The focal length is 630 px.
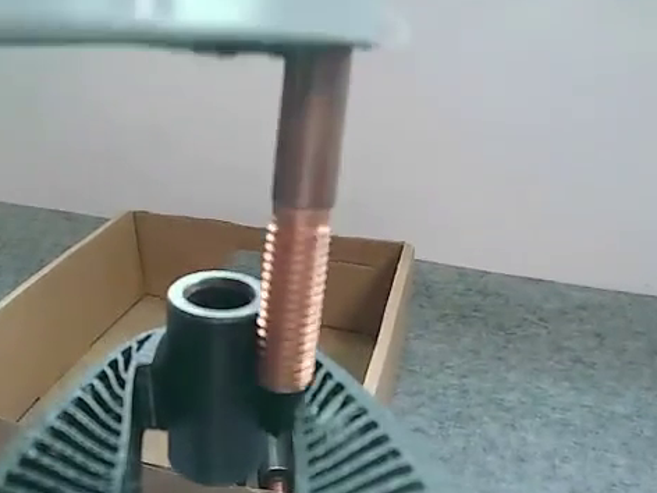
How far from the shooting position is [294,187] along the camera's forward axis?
0.089 metres

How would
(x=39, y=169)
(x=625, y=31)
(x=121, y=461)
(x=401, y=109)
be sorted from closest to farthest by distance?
(x=121, y=461) < (x=625, y=31) < (x=401, y=109) < (x=39, y=169)

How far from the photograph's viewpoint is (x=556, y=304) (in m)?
0.428

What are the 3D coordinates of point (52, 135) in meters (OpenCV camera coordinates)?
(-0.238, -0.095, 0.524)

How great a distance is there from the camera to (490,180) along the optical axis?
0.432 m

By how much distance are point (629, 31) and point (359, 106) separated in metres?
0.163

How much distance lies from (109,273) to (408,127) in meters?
0.220

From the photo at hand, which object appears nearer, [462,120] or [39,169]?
[462,120]

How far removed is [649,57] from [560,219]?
11.0 centimetres

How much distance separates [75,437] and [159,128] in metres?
0.431

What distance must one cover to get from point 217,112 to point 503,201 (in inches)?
8.46

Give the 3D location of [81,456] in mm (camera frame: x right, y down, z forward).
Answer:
(-34, 29, 87)

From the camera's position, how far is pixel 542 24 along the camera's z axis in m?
0.377

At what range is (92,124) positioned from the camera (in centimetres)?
50.8

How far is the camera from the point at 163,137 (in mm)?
493

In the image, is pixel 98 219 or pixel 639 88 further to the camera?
pixel 98 219

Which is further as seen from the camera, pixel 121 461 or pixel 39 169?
pixel 39 169

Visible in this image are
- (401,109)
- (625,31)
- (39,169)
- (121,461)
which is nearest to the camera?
(121,461)

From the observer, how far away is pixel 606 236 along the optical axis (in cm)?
42.6

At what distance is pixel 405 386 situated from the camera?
35.5 centimetres

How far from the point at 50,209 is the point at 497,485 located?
0.449 m

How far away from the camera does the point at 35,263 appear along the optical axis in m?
0.487

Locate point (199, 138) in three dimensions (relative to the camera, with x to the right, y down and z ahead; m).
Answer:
(-0.100, -0.084, 0.484)
